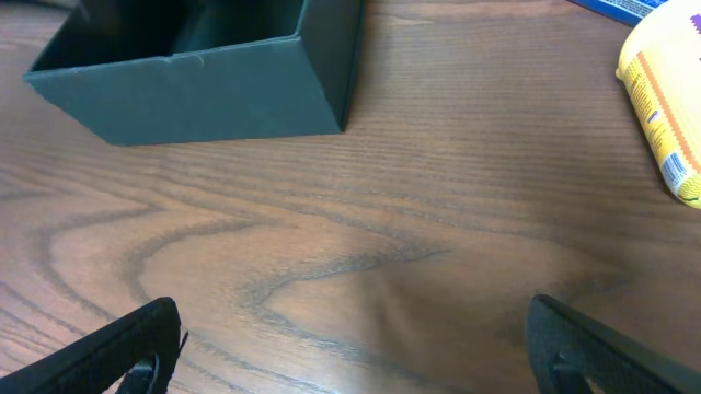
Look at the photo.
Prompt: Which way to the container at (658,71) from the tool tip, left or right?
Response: From what I can see, right.

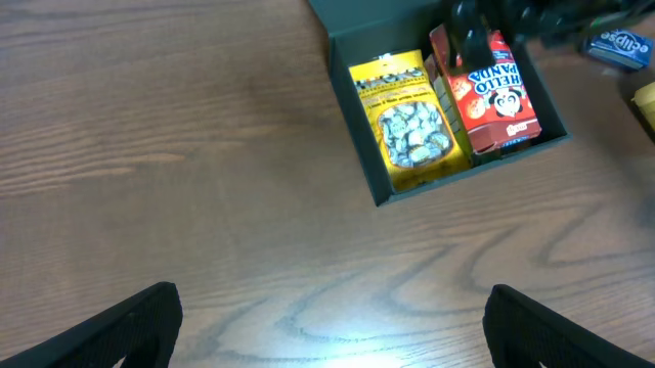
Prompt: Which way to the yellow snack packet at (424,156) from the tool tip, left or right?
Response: From what I can see, right.

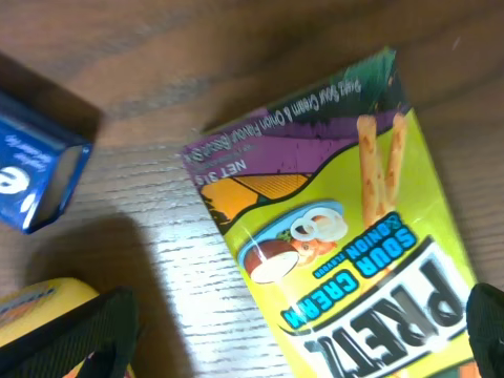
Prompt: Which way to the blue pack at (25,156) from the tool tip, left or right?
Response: From what I can see, left.

